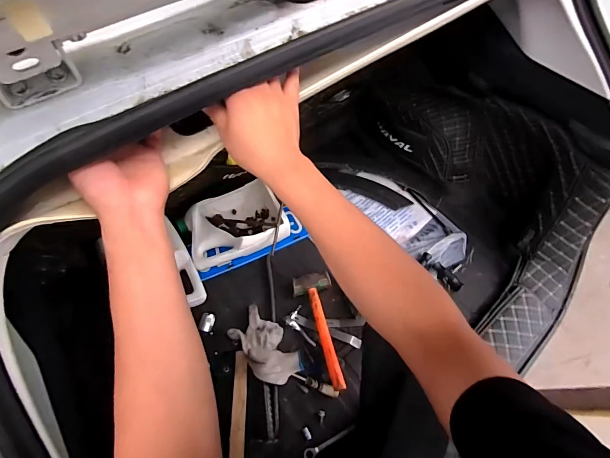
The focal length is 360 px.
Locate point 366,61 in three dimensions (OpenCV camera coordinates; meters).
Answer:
(0.075, -0.206, 0.439)

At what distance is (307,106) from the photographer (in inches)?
40.48

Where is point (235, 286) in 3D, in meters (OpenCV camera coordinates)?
(-0.201, 0.167, 1.028)

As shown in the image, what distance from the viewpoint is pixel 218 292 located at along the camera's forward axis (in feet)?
3.34

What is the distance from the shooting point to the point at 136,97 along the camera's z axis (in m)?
0.33

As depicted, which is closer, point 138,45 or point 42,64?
point 42,64

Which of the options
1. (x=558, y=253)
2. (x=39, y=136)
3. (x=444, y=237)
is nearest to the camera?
(x=39, y=136)

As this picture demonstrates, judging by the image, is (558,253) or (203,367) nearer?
(203,367)

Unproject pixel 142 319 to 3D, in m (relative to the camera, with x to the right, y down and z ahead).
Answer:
(-0.144, 0.080, 0.316)

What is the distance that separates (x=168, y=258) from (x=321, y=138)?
1033mm

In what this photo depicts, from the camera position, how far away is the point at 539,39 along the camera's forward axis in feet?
2.38

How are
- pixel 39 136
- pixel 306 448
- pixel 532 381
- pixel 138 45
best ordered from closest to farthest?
pixel 39 136
pixel 138 45
pixel 306 448
pixel 532 381

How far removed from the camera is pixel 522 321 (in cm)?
95.2

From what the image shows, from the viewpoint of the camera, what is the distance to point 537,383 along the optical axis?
72.47 inches

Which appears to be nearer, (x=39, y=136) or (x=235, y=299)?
(x=39, y=136)

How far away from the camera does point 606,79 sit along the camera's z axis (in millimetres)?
677

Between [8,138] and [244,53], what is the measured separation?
0.22 m

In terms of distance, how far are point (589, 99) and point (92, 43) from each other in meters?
0.87

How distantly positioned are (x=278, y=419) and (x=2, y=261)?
714 mm

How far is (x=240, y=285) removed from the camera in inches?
40.64

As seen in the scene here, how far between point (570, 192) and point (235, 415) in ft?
3.15

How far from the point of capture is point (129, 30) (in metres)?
0.35

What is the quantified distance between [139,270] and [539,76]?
892 mm
